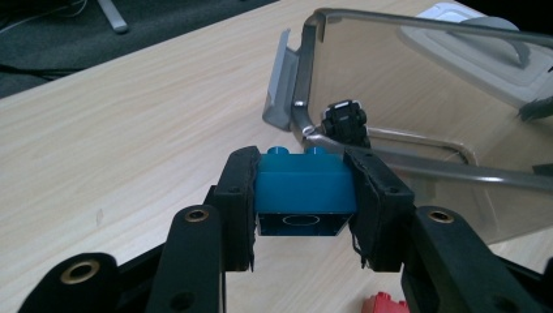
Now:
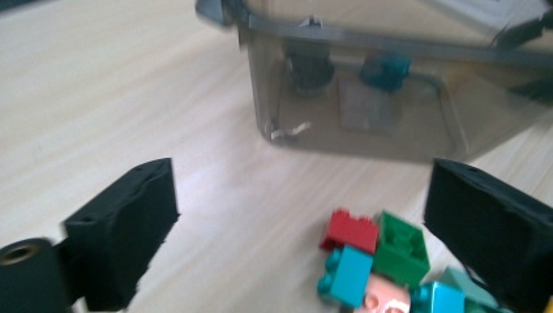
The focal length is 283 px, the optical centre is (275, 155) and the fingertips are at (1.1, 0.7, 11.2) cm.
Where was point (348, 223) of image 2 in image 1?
[391, 306]
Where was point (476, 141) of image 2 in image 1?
[505, 218]
